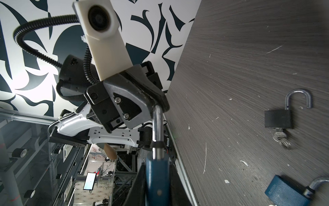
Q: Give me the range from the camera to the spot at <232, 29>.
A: roughly 32.5 cm
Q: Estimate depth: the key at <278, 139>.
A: roughly 18.6 cm
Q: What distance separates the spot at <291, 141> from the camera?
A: roughly 17.6 cm
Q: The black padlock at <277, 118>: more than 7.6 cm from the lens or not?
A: yep
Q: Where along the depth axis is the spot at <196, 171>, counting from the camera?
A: roughly 35.0 cm
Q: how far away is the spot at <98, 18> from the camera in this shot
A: roughly 11.9 cm
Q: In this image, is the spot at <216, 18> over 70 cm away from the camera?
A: nope
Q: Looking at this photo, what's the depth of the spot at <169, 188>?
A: roughly 6.6 cm
